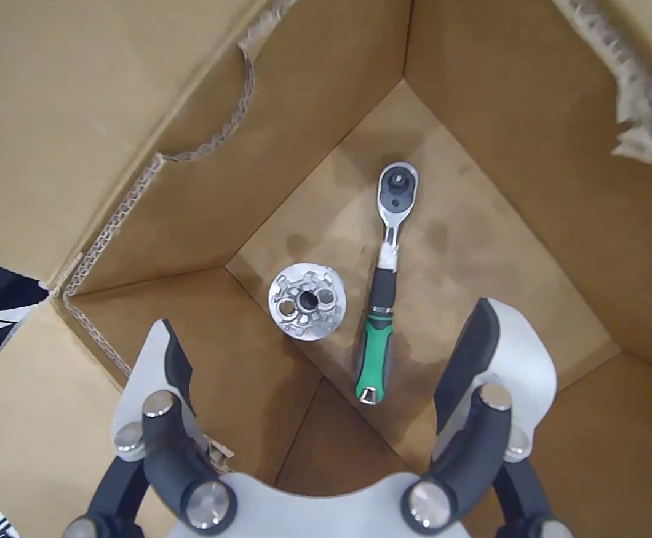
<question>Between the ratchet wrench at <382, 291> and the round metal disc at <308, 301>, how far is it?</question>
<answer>Roughly 6.5 centimeters.</answer>
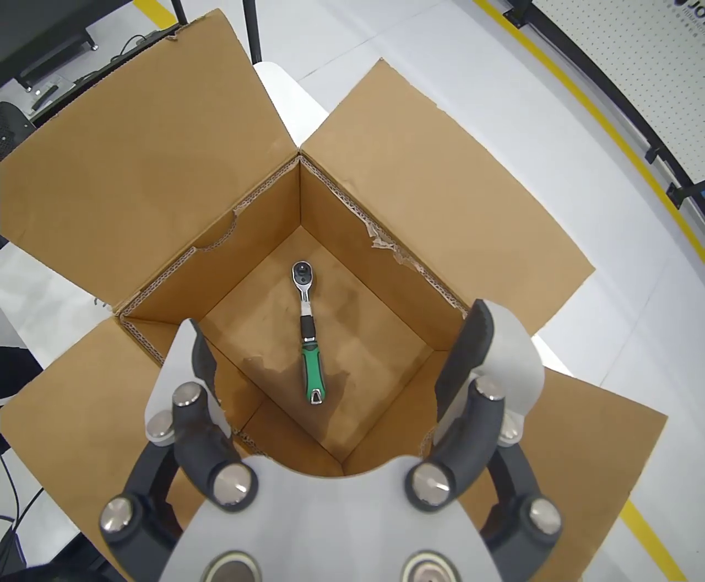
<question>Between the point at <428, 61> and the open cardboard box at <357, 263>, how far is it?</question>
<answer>Roughly 161.1 centimeters.</answer>
